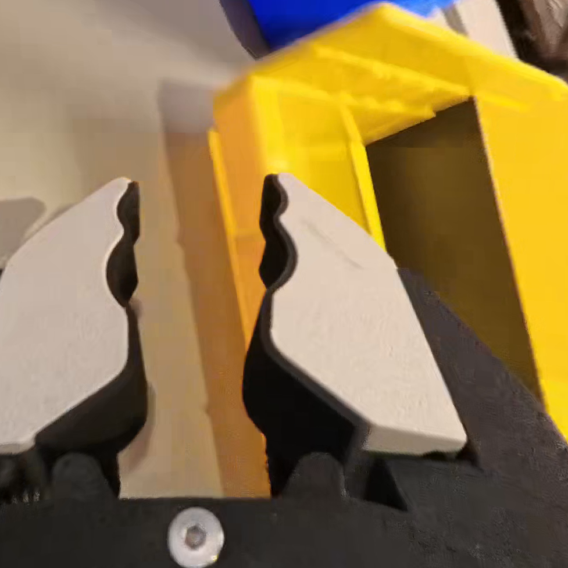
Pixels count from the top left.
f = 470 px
Between the surface at x=286, y=25 and the surface at x=137, y=417, the one that lies farther from the camera is the surface at x=286, y=25.
The nearer to the camera, of the surface at x=253, y=32 and the surface at x=527, y=41, is the surface at x=253, y=32.
The surface at x=526, y=34 and the surface at x=527, y=41 are 0.023 m apart.
Along the optical axis, the surface at x=526, y=34 is offset behind the surface at x=422, y=145 by 1.318 m.
From where the picture was taken, the surface at x=519, y=22 is about 1.579 m away.
